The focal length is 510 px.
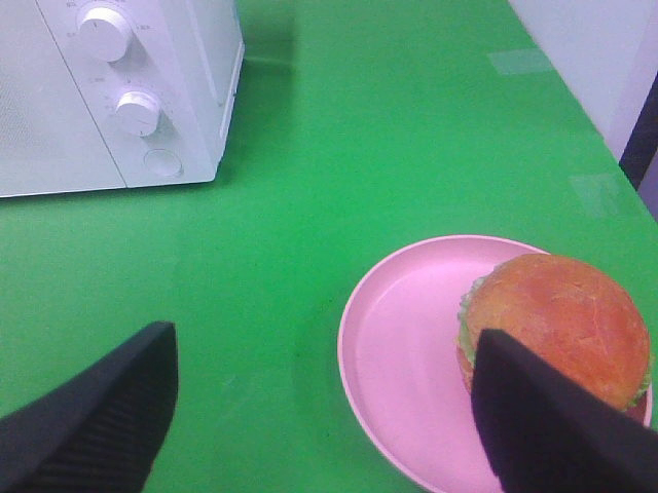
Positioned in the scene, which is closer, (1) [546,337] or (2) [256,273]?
(1) [546,337]

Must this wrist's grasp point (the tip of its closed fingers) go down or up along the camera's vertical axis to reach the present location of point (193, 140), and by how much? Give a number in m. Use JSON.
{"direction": "up", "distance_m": 0.114}

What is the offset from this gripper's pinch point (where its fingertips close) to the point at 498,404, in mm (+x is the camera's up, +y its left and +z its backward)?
(-6, -35, 13)

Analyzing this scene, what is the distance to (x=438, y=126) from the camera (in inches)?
22.85

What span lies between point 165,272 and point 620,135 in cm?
48.8

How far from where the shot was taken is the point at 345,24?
0.764 m

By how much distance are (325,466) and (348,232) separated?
209 mm

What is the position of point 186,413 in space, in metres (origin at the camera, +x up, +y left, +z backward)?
(-0.136, 0.105, -0.378)

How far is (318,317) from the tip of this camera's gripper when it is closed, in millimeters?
306

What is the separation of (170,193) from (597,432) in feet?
1.683

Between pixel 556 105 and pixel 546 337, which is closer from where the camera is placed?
pixel 546 337

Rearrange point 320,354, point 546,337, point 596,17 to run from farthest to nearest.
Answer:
1. point 596,17
2. point 320,354
3. point 546,337

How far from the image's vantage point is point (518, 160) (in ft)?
1.749

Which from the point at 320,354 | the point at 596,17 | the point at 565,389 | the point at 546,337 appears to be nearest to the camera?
the point at 565,389

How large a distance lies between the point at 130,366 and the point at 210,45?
49.5 cm

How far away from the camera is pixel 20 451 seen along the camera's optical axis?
2.61 inches

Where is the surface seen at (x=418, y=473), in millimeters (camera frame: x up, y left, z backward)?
(-158, -57, -333)

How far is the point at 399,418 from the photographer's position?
1.182 ft

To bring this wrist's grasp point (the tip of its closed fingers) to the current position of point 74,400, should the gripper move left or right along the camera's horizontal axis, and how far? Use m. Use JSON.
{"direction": "left", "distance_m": 0.040}

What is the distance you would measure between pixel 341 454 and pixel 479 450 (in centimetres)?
9.1

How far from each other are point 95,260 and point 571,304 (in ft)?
1.334

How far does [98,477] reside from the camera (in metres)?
0.080

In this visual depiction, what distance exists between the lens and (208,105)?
50.6cm

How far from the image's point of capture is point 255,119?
0.619 meters

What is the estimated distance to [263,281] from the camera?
45.2 cm

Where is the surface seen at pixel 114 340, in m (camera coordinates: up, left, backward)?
(-0.093, 0.177, -0.425)

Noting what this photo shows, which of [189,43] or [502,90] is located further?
[502,90]
